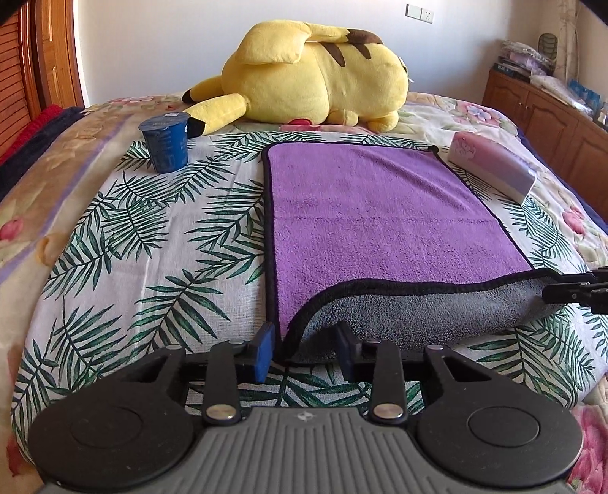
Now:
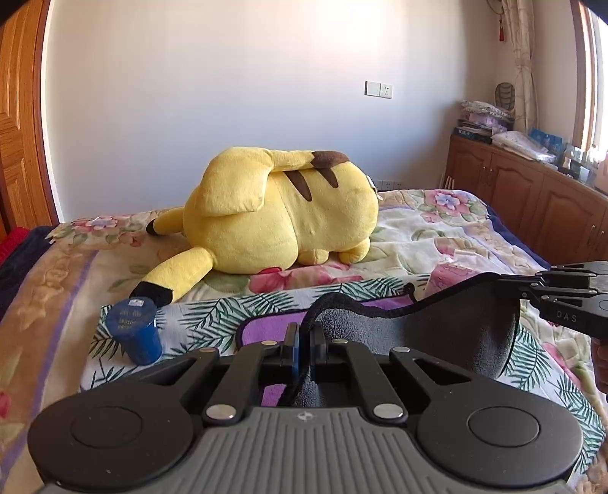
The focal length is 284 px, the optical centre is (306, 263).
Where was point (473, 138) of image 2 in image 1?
[512, 75]
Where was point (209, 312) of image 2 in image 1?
[238, 139]
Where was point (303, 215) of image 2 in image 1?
[336, 78]
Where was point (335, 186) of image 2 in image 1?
[368, 58]
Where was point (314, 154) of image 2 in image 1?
[349, 30]
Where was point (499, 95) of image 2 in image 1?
[543, 44]
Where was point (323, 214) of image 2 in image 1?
[355, 79]
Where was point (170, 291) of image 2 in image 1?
[203, 123]
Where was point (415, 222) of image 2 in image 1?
[445, 119]
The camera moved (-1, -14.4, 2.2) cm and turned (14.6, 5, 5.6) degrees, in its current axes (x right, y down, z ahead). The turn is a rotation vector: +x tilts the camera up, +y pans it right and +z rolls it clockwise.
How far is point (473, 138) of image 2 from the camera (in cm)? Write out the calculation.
Match in image 1: (512, 75)
Lens distortion: too large to triangulate
Estimated depth ≈ 140.8 cm
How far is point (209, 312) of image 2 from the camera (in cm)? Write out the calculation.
Match in image 1: (238, 139)
Lens distortion: too large to triangulate
Estimated depth ≈ 39.6 cm
